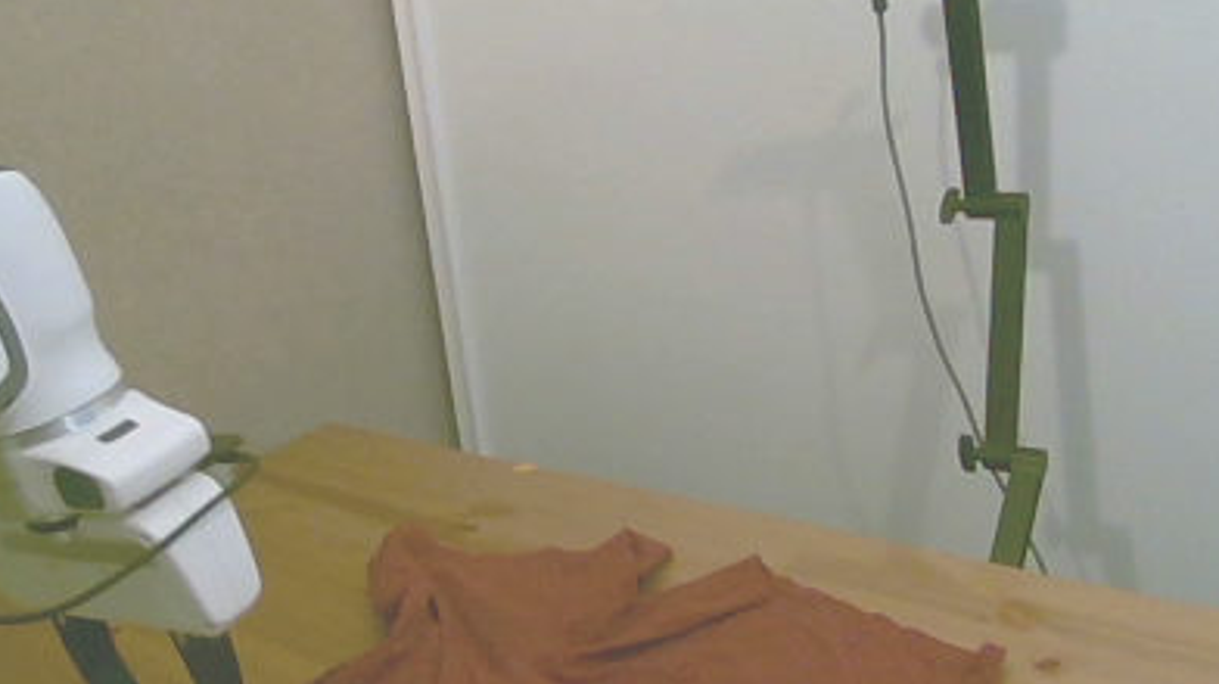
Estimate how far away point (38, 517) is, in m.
0.655
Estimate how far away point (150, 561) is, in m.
0.636
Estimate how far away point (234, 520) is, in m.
0.642
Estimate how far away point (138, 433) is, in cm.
62.8
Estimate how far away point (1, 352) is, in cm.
58.3
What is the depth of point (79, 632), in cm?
71.8
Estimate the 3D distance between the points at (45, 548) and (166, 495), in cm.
12.0
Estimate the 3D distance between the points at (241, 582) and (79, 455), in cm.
10.7
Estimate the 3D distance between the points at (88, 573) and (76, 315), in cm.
14.6
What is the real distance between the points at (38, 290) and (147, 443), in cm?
9.6
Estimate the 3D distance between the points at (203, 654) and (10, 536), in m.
0.142
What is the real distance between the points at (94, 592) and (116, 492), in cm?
10.5
